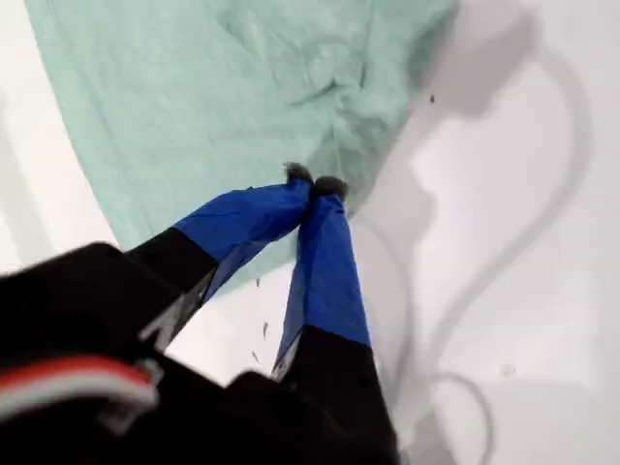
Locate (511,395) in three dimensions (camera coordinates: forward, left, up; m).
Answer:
(0.235, -0.100, -0.080)

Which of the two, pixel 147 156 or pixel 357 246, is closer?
pixel 357 246

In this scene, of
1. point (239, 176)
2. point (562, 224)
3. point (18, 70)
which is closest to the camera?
point (562, 224)

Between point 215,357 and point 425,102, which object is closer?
point 425,102

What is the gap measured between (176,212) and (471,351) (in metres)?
0.218

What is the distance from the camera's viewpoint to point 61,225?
16.76 inches

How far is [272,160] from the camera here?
28.3cm

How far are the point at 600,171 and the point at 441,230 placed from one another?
0.071m

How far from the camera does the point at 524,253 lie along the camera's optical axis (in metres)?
0.222

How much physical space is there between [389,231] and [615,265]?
3.98 inches

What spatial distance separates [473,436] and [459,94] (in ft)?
0.564

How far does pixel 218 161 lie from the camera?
0.311 meters

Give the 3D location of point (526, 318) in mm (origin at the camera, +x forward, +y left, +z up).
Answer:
(226, -103, -40)

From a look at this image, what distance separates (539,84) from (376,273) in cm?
11.9

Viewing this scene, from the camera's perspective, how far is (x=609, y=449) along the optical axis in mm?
218

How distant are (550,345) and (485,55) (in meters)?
0.136

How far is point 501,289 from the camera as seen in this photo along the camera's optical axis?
0.751 feet

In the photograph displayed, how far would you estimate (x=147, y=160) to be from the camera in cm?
35.5

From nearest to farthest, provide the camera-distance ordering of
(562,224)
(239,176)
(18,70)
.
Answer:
(562,224)
(239,176)
(18,70)

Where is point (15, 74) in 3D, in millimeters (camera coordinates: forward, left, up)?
(422, 256, 140)

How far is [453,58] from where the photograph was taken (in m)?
0.223

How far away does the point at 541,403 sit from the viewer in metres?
0.229

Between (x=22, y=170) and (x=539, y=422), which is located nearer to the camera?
(x=539, y=422)
